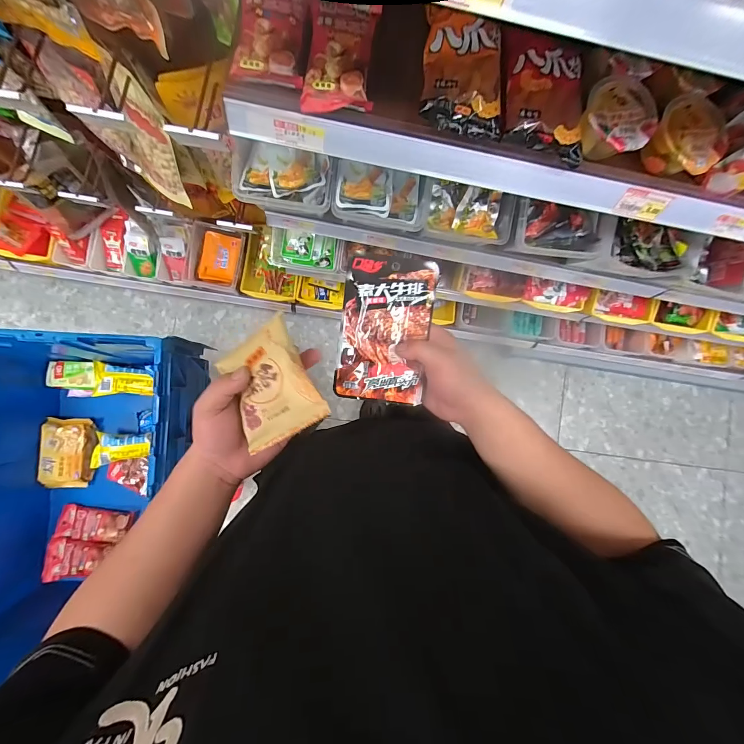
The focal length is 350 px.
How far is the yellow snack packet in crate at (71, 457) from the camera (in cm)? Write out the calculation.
Endpoints: (67, 418), (67, 488)
True size ≈ 15.9 cm
Size in pixels = 488 − 418 = 70 px
Depth = focal length × true size ÷ size in pixels = 350 × 15.9 ÷ 70 = 79.5 cm
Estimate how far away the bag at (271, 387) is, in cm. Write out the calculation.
Endpoints: (246, 339), (296, 434)
True size ≈ 10.1 cm
Size in pixels = √((296 − 246)² + (434 − 339)²) = 107 px
Depth = focal length × true size ÷ size in pixels = 350 × 10.1 ÷ 107 = 33.0 cm
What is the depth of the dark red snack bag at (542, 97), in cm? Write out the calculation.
Endpoints: (505, 27), (576, 166)
True size ≈ 19.8 cm
Size in pixels = √((576 − 505)² + (166 − 27)²) = 156 px
Depth = focal length × true size ÷ size in pixels = 350 × 19.8 ÷ 156 = 44.4 cm
